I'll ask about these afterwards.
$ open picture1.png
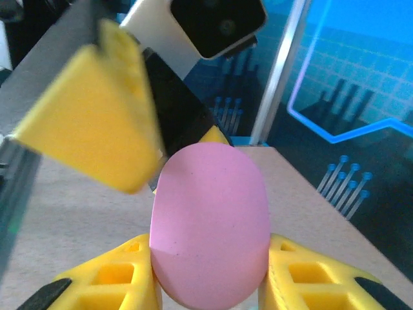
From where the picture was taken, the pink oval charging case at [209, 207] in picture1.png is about 8.5 cm away.
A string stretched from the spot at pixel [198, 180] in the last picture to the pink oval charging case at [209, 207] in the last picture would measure 1.1 cm.
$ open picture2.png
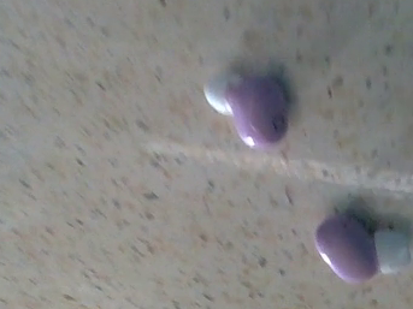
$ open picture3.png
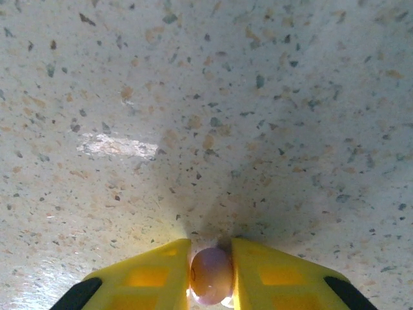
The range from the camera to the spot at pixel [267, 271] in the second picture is 16.9 cm.
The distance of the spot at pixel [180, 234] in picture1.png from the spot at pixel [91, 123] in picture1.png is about 4.2 cm.
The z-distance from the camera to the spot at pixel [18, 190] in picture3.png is 9.2 cm.
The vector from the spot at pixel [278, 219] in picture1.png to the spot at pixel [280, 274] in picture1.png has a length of 55.4 cm.
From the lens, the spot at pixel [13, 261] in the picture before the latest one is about 23.7 cm away.
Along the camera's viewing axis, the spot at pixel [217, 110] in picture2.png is 15.3 cm out.
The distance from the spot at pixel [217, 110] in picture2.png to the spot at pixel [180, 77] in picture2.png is 1.6 cm.
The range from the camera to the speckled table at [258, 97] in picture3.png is 6.6 cm.
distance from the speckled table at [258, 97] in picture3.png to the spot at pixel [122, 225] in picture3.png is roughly 6.7 cm
